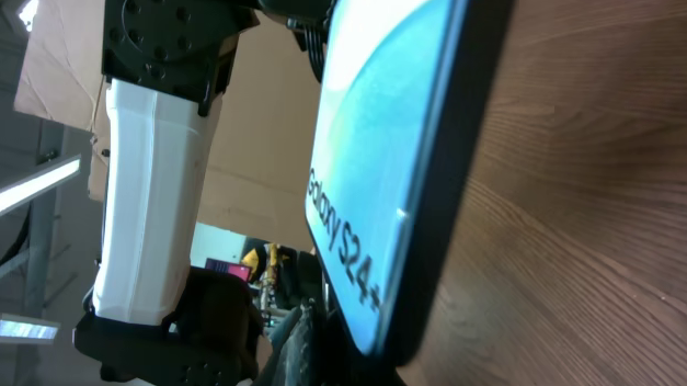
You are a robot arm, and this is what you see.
1. What depth would a depth sensor at the camera report for the spot at pixel (536, 360) in inches?
13.7 inches
2. What depth would a depth sensor at the camera report for the spot at pixel (64, 235) in inches?
146.8 inches
3. What depth would a depth sensor at the camera report for the spot at pixel (179, 146) in inches?
8.7 inches
4. What depth would a depth sensor at the camera report for the spot at pixel (72, 159) in inches?
142.0 inches
5. What depth would a depth sensor at the camera report for the spot at pixel (664, 211) in inches?
10.8 inches
6. What depth would a depth sensor at the camera report for the spot at pixel (100, 167) in inches?
28.9 inches
7. How far from the camera would you say the spot at pixel (32, 208) is in inches?
136.5 inches
